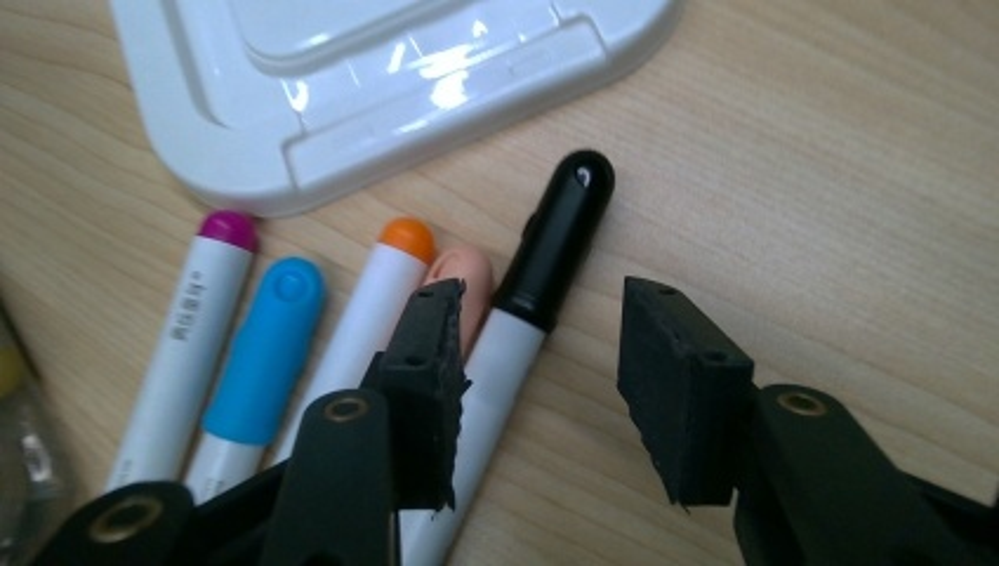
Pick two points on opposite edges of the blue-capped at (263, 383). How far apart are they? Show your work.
Physical size ≈ 1.8 cm
Endpoints: (222, 368), (290, 394)
Size in the image = √((290 - 222)² + (394 - 368)²) = 73 px
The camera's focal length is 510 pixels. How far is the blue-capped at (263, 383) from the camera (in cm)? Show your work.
Depth = focal length × physical size / size in the image = 510 × 1.8 / 73 = 12.6 cm
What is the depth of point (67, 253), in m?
0.158
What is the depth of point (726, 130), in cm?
14.1
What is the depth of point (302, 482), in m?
0.055
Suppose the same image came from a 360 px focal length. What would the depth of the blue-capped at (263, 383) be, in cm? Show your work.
Depth = focal length × physical size / size in the image = 360 × 1.8 / 73 = 8.9 cm
